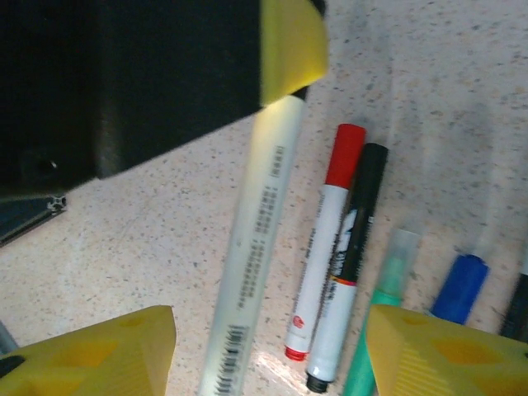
1. To bring the blue cap seen at (468, 272) to the red cap seen at (349, 142), should the robot move it toward the left or the right side of the image?
left
2. Is the claw currently positioned left of the black cap seen at (318, 384)? True or false?
true
3. In image coordinates, must the black cap seen at (318, 384) move up or down to reach the blue cap seen at (468, 272)?
up
4. When the red cap seen at (349, 142) is moved to the blue cap seen at (468, 272), is the motion up or down in the image?
down
